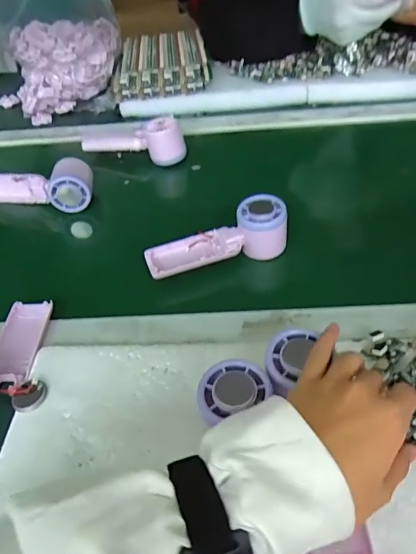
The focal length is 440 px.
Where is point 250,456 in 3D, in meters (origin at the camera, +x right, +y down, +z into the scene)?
(0.022, 0.092, 0.225)

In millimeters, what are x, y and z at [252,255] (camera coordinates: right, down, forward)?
(53, -25, 516)

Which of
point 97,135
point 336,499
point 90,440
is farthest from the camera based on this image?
point 97,135

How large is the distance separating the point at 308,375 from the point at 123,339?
0.721ft

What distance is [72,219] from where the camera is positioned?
0.621 meters

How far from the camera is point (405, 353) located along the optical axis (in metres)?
0.388

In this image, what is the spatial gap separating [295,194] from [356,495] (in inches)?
28.11

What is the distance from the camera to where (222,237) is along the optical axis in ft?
1.684

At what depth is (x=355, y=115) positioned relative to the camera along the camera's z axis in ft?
2.376

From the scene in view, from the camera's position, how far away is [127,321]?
0.457m

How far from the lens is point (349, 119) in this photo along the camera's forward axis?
723mm

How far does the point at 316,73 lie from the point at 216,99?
177mm

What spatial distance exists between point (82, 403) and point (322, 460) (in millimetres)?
235

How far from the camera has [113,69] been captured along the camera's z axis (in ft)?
2.656

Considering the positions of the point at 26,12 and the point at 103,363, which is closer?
the point at 103,363

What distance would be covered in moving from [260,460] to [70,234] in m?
0.493

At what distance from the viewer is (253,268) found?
0.556 m

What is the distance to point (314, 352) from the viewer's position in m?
0.323

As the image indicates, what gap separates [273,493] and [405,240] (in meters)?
0.765

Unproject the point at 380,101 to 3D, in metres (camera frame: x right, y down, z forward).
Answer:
(0.291, -0.296, 0.738)

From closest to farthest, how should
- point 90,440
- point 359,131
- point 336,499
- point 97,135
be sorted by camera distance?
1. point 336,499
2. point 90,440
3. point 97,135
4. point 359,131

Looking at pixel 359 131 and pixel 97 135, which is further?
pixel 359 131

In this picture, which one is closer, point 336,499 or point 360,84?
point 336,499
